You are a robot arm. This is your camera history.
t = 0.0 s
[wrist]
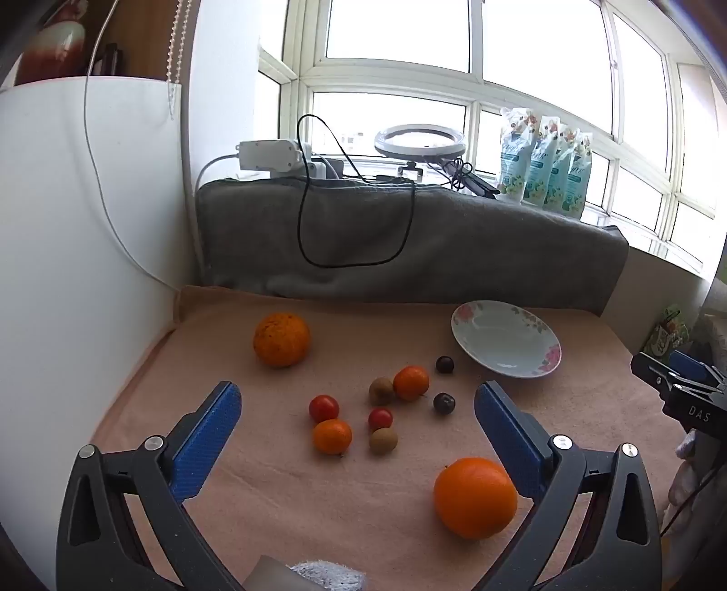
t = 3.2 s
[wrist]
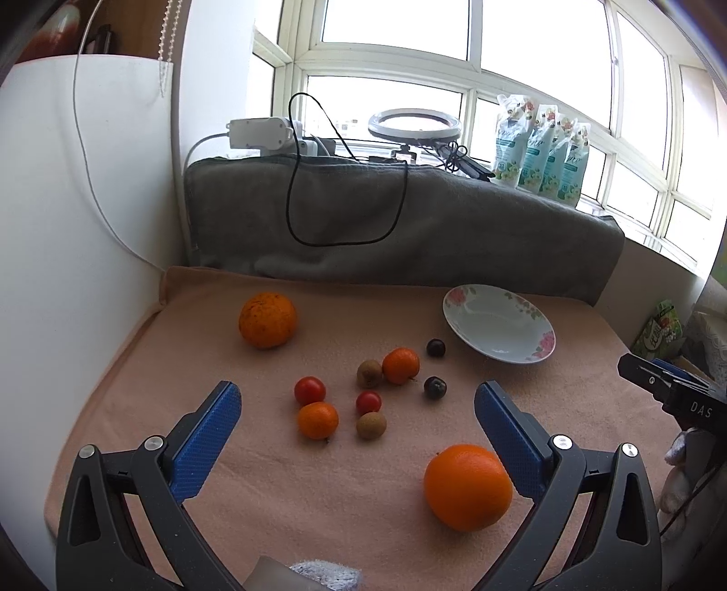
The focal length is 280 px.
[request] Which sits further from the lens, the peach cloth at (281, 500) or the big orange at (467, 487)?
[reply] the peach cloth
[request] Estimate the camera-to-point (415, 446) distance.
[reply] about 9.0 inches
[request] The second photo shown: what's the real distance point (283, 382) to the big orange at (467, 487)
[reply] about 8.2 inches
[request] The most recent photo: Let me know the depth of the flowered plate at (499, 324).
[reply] about 15.1 inches
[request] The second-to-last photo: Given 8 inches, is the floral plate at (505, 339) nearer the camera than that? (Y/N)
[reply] N
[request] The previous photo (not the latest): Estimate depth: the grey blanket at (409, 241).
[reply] about 15.5 inches
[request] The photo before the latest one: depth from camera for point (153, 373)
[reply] about 11.4 inches
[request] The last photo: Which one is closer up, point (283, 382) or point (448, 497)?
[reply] point (448, 497)
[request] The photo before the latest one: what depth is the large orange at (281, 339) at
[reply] about 12.3 inches
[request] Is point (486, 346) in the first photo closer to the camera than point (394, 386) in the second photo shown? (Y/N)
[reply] N
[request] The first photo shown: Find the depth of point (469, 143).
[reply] about 38.2 inches
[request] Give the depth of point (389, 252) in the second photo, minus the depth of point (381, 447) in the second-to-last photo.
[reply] 6.1 inches
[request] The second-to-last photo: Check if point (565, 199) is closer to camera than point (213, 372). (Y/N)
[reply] N
